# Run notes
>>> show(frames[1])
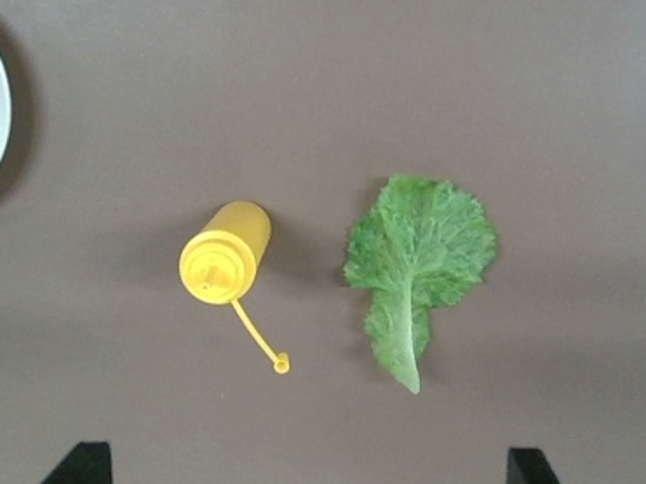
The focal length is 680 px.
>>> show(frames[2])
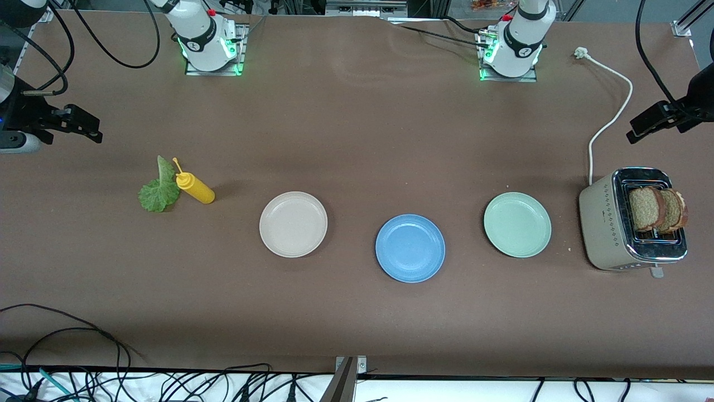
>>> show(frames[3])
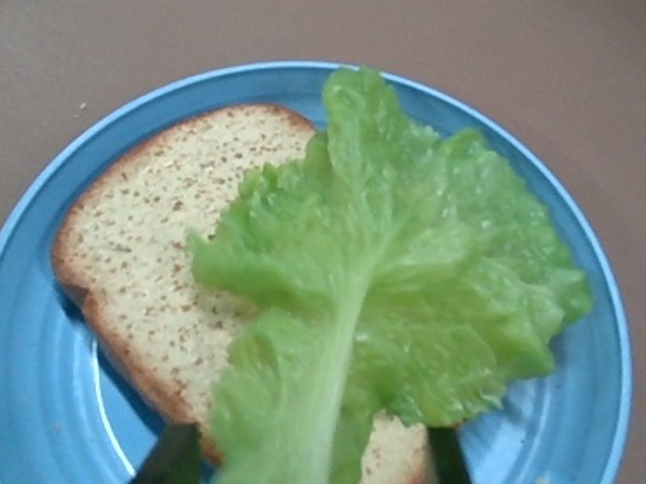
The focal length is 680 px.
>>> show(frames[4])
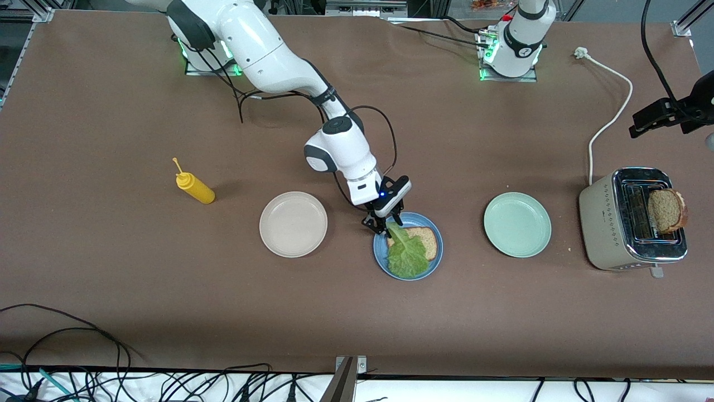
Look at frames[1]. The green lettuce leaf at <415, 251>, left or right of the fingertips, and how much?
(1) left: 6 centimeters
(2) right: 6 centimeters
2
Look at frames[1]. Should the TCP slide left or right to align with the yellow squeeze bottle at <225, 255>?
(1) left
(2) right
1
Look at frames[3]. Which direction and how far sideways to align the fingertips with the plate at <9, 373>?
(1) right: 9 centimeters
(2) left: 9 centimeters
2
